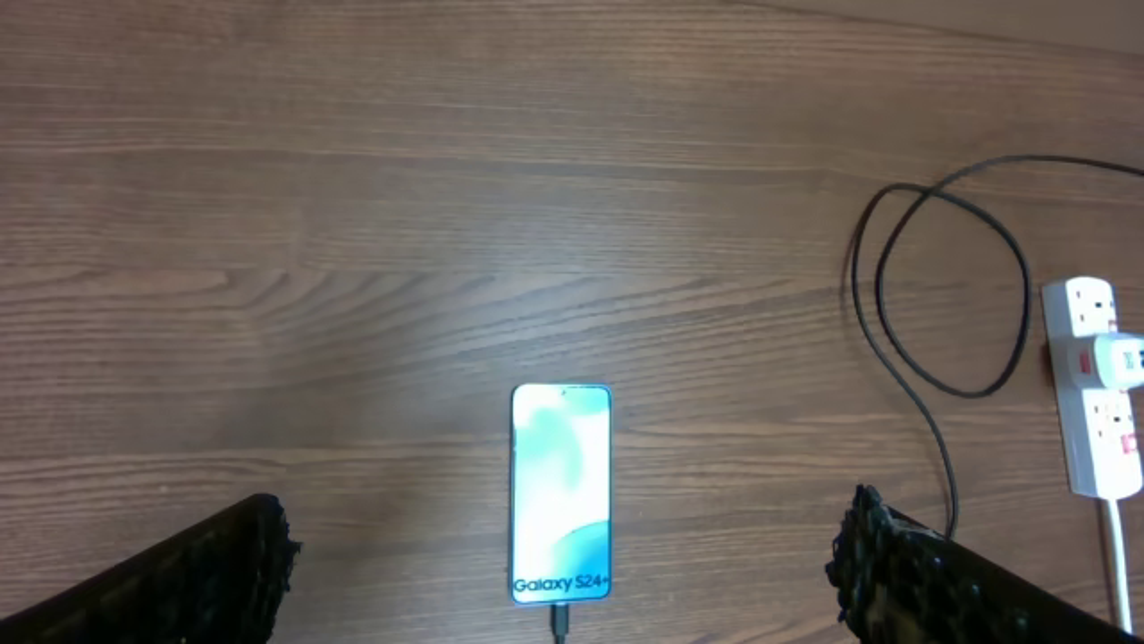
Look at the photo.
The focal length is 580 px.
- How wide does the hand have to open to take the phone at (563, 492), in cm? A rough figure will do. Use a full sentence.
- The width across the phone at (563, 492) works out to 8 cm.
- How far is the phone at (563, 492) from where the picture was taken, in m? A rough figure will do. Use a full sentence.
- Measured from the camera, the phone at (563, 492) is 0.43 m away.
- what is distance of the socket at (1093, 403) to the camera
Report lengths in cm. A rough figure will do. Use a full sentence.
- Seen from the camera, the socket at (1093, 403) lies at a depth of 54 cm.
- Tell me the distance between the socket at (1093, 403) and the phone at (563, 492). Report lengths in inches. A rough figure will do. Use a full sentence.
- The distance from the socket at (1093, 403) to the phone at (563, 492) is 20 in.
